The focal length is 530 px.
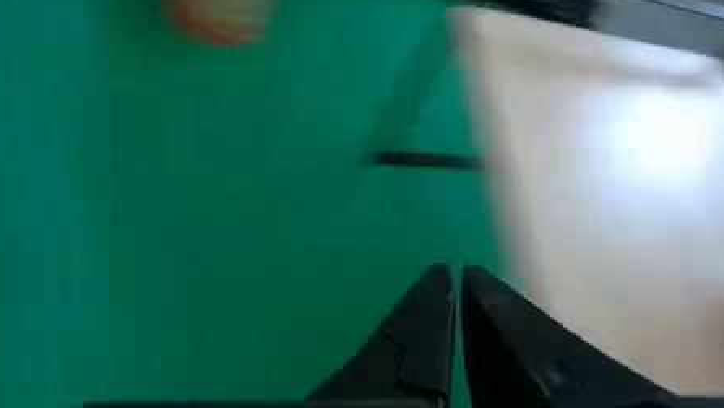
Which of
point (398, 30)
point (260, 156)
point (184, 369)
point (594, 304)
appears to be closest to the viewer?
point (594, 304)

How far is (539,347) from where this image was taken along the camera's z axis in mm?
69

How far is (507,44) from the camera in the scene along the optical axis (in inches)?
9.85

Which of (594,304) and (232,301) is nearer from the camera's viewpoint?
(594,304)

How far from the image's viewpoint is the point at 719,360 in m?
0.202

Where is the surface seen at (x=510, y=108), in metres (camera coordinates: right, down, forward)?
(0.067, -0.043, 0.232)

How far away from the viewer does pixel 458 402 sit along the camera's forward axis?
12.29 inches

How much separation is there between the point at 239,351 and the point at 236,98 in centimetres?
16.6

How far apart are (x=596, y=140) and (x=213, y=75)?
0.816 ft

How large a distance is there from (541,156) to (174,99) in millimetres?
235

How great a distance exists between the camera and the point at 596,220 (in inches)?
8.56

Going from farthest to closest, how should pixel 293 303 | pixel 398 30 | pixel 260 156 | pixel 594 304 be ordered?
1. pixel 398 30
2. pixel 260 156
3. pixel 293 303
4. pixel 594 304

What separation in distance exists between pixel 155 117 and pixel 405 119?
0.169 meters

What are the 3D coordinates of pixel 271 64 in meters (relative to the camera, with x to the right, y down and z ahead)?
(-0.062, -0.098, 0.382)

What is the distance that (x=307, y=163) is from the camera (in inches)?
13.95

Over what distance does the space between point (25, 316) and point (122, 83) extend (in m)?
0.147

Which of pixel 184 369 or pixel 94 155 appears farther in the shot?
pixel 94 155

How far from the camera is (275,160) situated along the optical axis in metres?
0.349

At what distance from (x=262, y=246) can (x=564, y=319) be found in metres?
0.187

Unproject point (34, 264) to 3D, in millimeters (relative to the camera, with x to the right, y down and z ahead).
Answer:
(-163, 30, 282)

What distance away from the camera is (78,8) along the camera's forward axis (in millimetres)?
357

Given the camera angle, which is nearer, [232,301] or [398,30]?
[232,301]

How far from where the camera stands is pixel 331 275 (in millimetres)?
325
